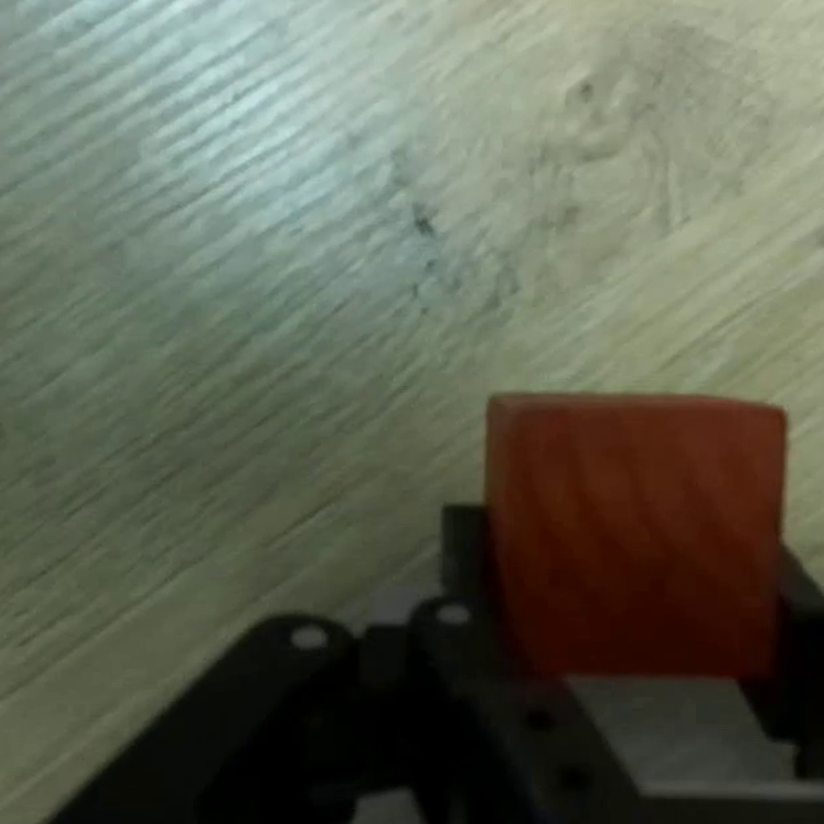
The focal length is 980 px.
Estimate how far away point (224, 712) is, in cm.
10.8
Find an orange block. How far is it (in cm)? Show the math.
Location: (638, 533)
Endpoints: (490, 533), (780, 539)
Size in the image = sqrt((780 - 490)^2 + (539 - 533)^2) = 290 px
True size ≈ 4.0 cm
Distance = focal length * true size / size in the image = 980 * 4.0 / 290 = 13.5 cm
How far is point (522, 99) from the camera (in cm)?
16.6
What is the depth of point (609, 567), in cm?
13.7
